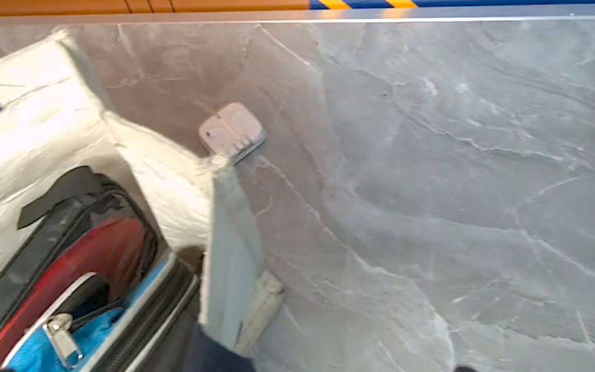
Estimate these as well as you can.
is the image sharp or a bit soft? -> It's a bit soft and blurry, with fine detail smeared.
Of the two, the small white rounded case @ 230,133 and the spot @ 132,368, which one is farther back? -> Comparing how far the small white rounded case @ 230,133 and the spot @ 132,368 are from the camera, the farther is the small white rounded case.
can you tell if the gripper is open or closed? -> no, can't tell from this view
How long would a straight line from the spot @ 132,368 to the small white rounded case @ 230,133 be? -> Taking depth into account, the spot @ 132,368 and the small white rounded case @ 230,133 are 30.1 centimetres apart.
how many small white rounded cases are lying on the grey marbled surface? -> just one
